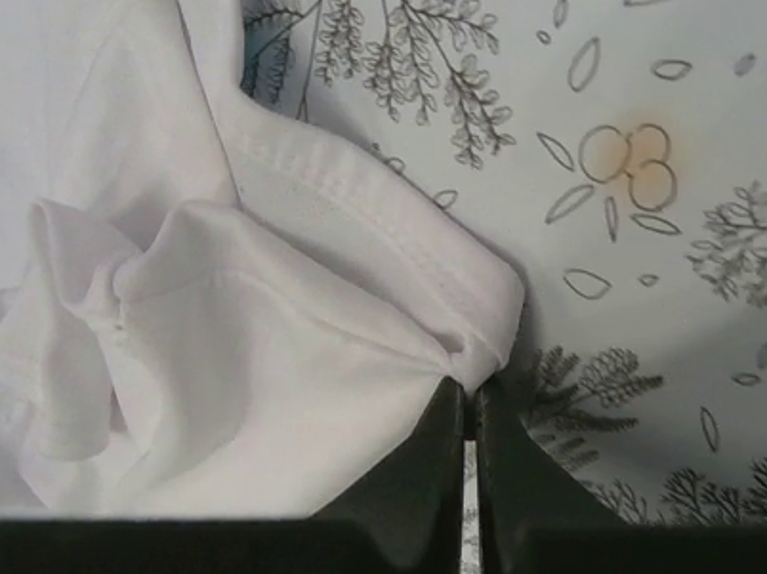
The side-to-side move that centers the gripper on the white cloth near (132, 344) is 0.081 m to the left.
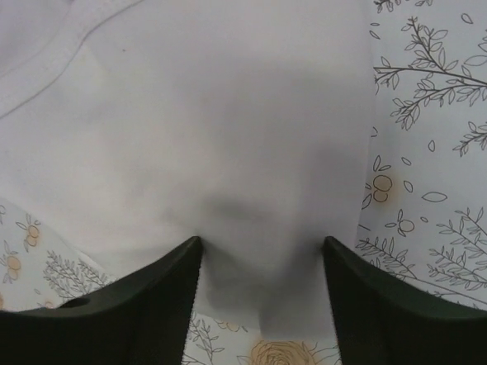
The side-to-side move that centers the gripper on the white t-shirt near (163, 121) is 0.048 m to the left.
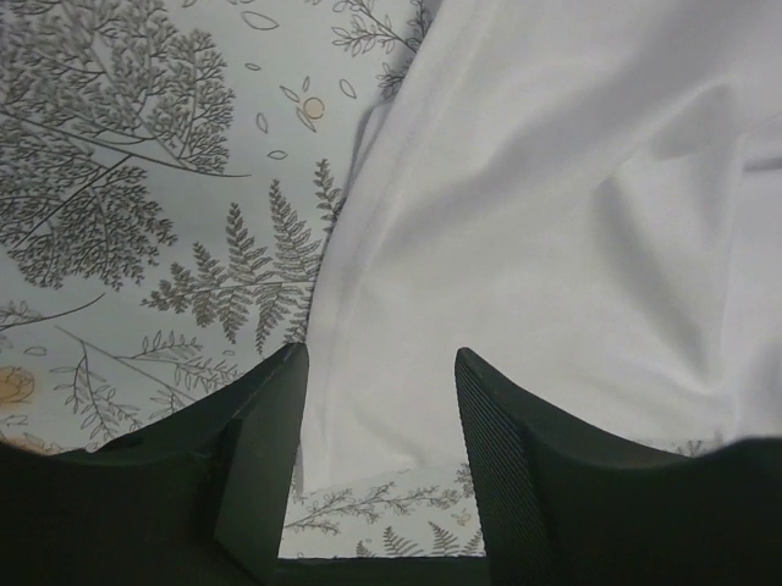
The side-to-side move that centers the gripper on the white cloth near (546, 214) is 0.078 m to the right.
